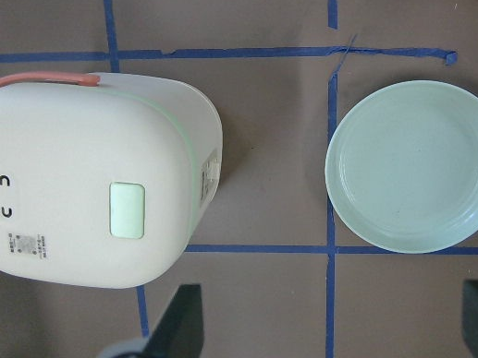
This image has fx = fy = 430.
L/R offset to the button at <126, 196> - left 6 in
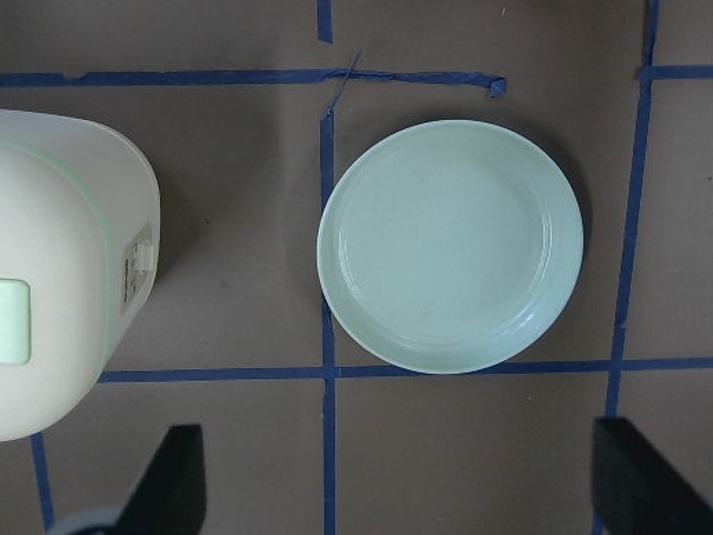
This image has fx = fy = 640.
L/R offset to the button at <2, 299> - left 7 in
